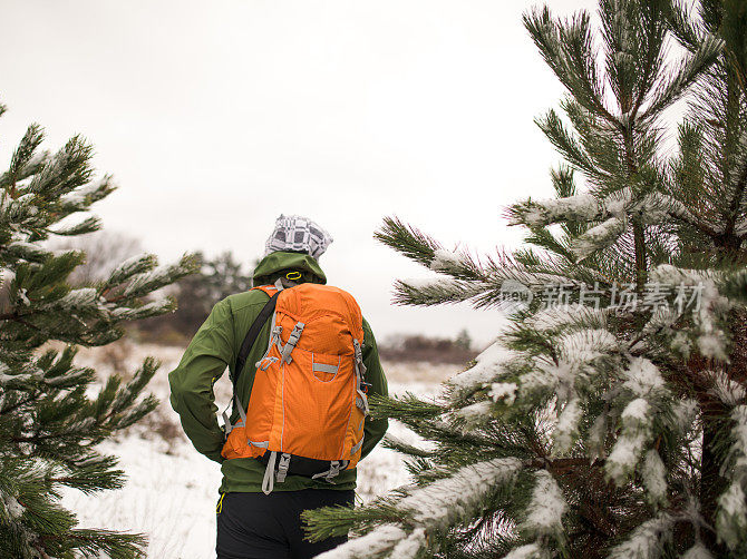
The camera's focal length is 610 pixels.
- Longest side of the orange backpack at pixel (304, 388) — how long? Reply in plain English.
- It comes to about 0.52 m.
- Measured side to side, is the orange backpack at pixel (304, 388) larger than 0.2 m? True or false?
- true
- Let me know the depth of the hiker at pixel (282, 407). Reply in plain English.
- Close to 1.46 m.
